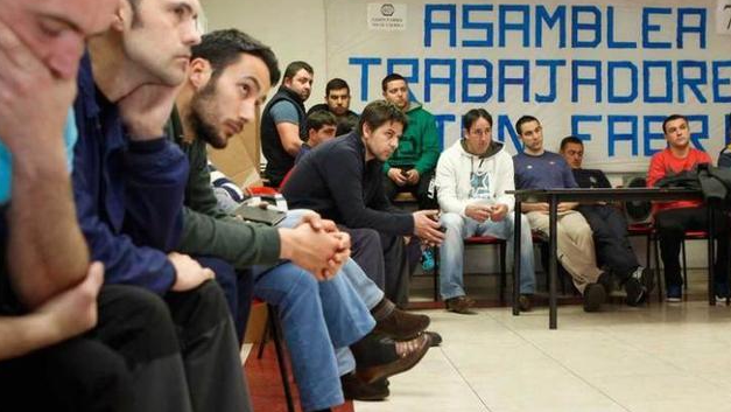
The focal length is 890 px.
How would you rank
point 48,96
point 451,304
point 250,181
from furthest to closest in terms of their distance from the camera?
point 451,304 → point 250,181 → point 48,96

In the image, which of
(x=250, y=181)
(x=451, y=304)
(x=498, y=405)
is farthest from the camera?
(x=451, y=304)

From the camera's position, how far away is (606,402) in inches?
105

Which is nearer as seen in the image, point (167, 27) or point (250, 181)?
point (167, 27)

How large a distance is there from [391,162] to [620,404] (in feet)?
11.0

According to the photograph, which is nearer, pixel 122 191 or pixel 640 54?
pixel 122 191

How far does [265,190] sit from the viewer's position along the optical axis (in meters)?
3.28

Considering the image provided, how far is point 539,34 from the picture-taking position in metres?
6.55

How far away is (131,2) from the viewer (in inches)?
51.4

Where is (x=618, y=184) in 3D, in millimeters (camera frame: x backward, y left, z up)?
(-6597, -1889, 156)

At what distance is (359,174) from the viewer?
10.5ft

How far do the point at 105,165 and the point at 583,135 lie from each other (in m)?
5.68

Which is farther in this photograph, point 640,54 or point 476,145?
point 640,54

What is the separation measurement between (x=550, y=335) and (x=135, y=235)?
2952 mm

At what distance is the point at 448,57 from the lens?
6.49 m

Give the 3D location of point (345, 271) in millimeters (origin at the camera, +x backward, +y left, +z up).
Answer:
(-2523, 55, -184)

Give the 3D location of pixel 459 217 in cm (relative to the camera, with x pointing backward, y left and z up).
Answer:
(-525, -56, -7)

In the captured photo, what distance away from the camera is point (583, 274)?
517 centimetres

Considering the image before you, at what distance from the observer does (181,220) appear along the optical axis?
57.9 inches

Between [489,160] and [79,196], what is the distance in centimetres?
446

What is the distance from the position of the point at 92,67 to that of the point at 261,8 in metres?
5.35

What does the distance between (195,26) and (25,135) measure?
581 mm

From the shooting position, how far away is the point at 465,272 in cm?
638
